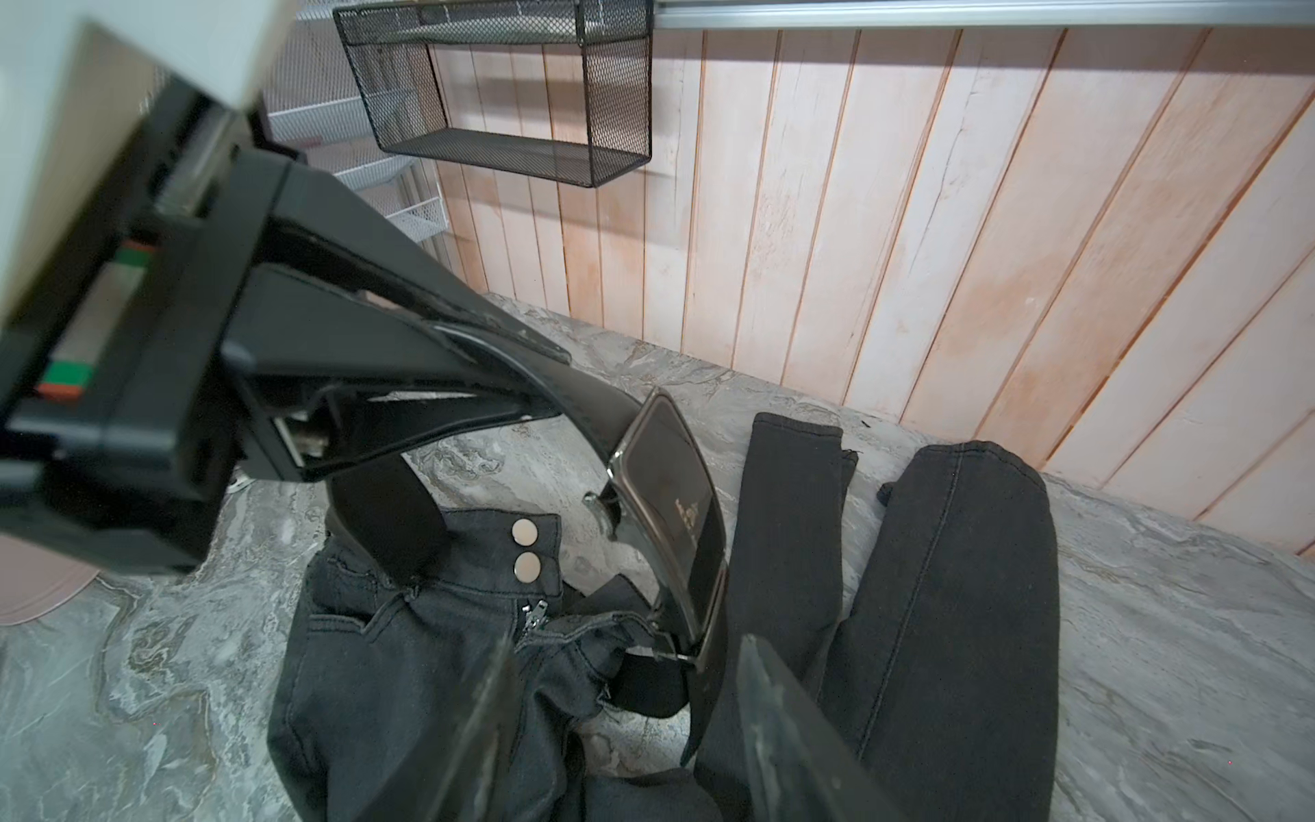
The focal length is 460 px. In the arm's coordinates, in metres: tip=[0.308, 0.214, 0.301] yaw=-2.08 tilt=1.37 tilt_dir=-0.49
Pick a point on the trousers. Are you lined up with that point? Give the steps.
Trousers: at (399, 640)
Going straight down, the gripper lands: below the image
Gap right in the image ≈ -0.165 m
Gap up in the image ≈ 0.101 m
Image right, in the arm's axes = (cos(yaw), sin(yaw)) = (cos(-2.08), sin(-2.08)) = (-0.487, -0.873)
Image up, in the arm's axes = (-sin(yaw), cos(yaw)) = (0.873, -0.487)
Move = gap right * image right + gap up * image up = -0.165 * (-0.487, -0.873) + 0.101 * (0.873, -0.487) = (0.169, 0.095) m
New position = tip + move = (0.308, 0.214) + (0.169, 0.095) = (0.477, 0.309) m
Distance to move = sqrt(0.169^2 + 0.095^2) = 0.194 m
Lined up (within 0.02 m)? 0.194 >= 0.02, so no
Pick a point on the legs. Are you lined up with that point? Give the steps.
Legs: at (946, 605)
Going straight down, the gripper lands: below the image
Gap right in the image ≈ 0.233 m
Gap up in the image ≈ 0.154 m
Image right, in the arm's axes = (cos(yaw), sin(yaw)) = (cos(-2.08), sin(-2.08)) = (-0.487, -0.873)
Image up, in the arm's axes = (-sin(yaw), cos(yaw)) = (0.873, -0.487)
Move = gap right * image right + gap up * image up = 0.233 * (-0.487, -0.873) + 0.154 * (0.873, -0.487) = (0.021, -0.278) m
New position = tip + move = (0.308, 0.214) + (0.021, -0.278) = (0.329, -0.064) m
Distance to move = sqrt(0.021^2 + (-0.278)^2) = 0.279 m
Lined up (within 0.02 m)? 0.279 >= 0.02, so no
